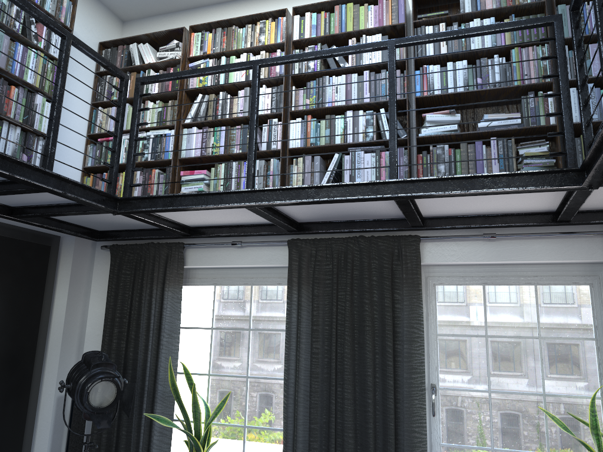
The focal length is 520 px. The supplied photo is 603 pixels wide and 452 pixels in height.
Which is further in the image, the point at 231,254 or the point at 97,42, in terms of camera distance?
the point at 97,42

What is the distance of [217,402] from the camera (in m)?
3.90

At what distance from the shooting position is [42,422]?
3.89 metres

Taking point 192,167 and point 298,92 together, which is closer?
point 298,92

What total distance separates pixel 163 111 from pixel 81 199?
4.69ft

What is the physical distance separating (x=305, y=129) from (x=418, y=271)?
1266mm

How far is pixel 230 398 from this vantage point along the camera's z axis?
3881 mm

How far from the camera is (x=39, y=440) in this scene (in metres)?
3.86

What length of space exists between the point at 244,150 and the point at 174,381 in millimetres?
1697

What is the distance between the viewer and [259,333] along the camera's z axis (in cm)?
393

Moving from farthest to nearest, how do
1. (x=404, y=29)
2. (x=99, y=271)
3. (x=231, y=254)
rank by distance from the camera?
(x=99, y=271)
(x=231, y=254)
(x=404, y=29)

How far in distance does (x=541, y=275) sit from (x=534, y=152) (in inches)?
31.9

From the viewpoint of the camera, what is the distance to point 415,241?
3467 millimetres

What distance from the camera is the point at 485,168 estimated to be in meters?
3.27

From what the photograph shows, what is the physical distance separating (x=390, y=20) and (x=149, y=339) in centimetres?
295

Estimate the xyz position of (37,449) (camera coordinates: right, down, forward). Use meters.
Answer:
(-1.94, 1.80, 3.85)

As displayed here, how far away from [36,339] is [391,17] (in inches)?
139

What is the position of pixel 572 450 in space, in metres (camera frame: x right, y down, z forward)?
(1.62, 1.47, 3.12)

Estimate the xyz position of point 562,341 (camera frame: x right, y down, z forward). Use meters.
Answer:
(1.64, 0.85, 3.27)

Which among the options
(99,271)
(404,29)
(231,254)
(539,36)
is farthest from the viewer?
(99,271)

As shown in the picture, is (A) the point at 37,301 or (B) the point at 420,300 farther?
(A) the point at 37,301

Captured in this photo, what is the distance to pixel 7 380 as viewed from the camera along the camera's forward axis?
144 inches

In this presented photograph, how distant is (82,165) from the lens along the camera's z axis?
4.31 meters
